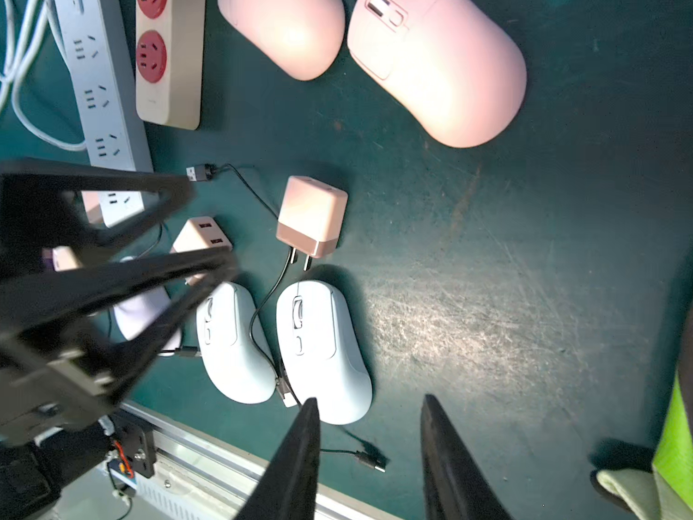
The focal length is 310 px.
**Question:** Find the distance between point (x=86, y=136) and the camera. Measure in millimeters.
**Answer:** 304 millimeters.

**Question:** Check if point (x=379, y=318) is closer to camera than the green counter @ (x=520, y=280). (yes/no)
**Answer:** No.

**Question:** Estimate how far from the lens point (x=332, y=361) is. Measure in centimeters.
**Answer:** 22.1 centimeters.

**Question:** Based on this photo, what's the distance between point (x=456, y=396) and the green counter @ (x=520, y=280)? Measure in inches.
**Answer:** 3.4 inches.

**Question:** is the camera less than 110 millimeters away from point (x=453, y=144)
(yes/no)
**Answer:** No.

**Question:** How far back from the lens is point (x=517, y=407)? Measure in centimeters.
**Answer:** 19.4 centimeters.

